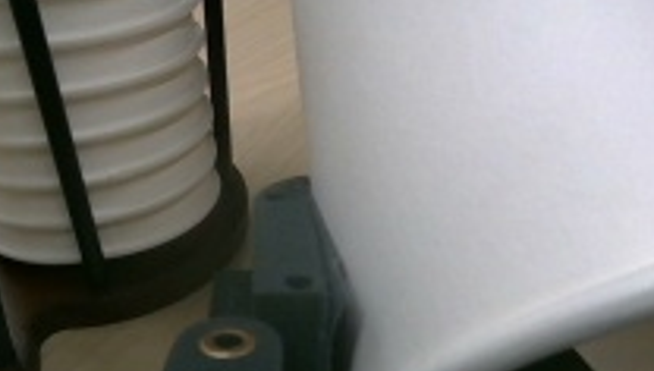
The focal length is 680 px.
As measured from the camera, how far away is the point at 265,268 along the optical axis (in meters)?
0.083

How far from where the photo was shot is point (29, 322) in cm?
19.5

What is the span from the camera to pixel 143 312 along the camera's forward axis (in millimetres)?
211

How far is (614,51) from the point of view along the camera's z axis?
7.1 centimetres

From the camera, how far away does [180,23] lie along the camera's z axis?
20.2 cm

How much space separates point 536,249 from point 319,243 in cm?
3.3

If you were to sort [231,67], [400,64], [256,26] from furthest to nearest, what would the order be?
[256,26], [231,67], [400,64]

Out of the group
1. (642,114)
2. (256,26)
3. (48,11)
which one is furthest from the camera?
(256,26)

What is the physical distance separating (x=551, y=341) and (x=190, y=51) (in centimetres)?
16.7

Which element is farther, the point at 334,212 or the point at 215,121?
the point at 215,121

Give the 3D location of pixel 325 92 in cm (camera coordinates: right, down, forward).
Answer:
(0.0, -1.4, 10.4)

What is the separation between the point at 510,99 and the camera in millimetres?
74

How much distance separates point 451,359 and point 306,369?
1.8 centimetres

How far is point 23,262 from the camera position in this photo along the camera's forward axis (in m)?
0.210

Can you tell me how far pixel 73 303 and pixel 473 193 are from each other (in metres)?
0.163

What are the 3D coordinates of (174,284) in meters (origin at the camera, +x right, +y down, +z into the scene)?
(-0.049, 0.032, 0.214)

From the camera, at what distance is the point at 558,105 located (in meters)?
0.071

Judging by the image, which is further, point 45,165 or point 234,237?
point 234,237

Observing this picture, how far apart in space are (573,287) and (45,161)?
16.2cm

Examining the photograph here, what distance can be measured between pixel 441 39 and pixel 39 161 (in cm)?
14.1

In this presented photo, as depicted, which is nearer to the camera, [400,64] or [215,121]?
[400,64]

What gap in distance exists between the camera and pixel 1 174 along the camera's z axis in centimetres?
19.0

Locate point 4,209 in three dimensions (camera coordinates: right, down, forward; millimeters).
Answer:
(-97, 7, 197)
